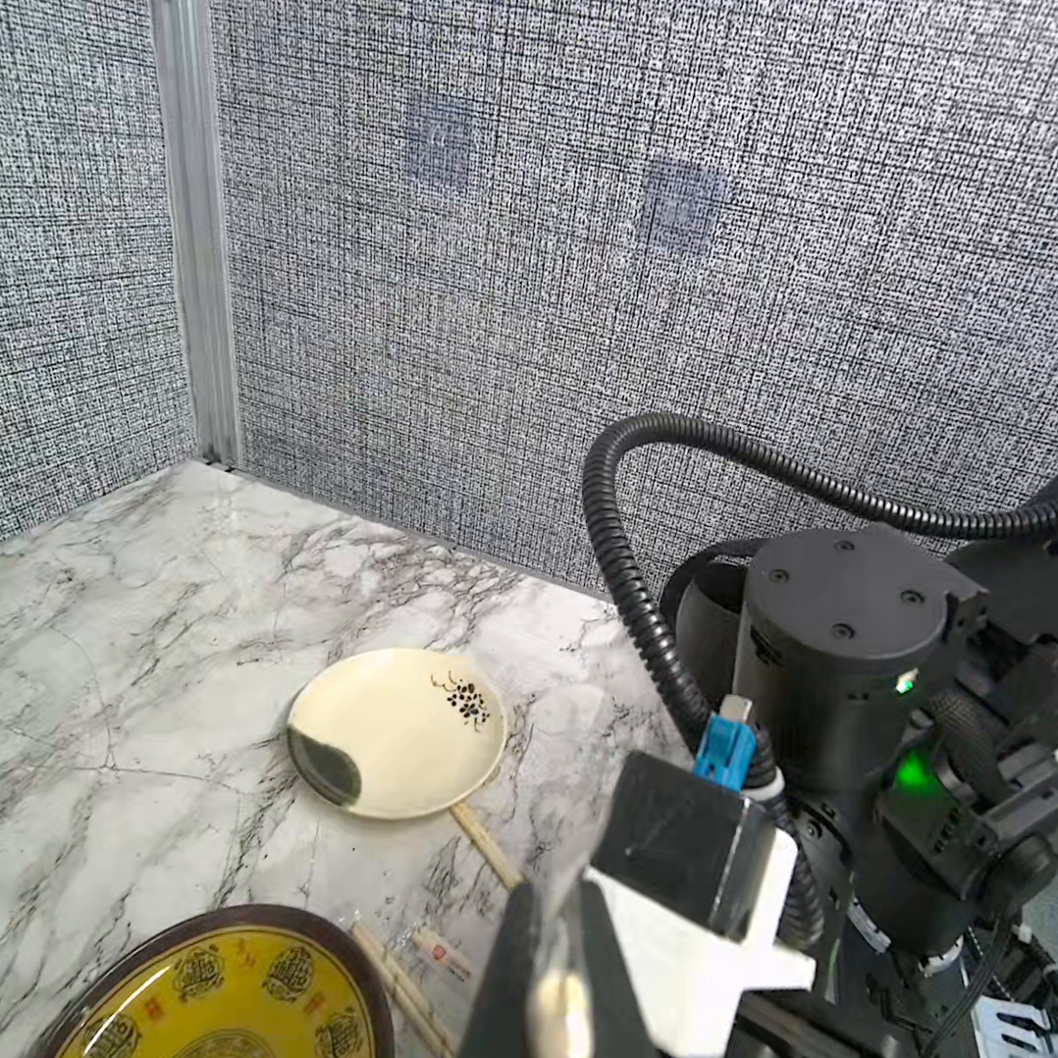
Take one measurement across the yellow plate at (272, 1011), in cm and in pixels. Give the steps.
Actual size: about 13.7 cm
Opposite edges: (65, 1011), (388, 1011)
Size in the image = 388 - 65 = 323 px
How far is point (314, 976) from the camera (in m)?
0.322
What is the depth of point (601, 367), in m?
0.634
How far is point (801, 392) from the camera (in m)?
0.588
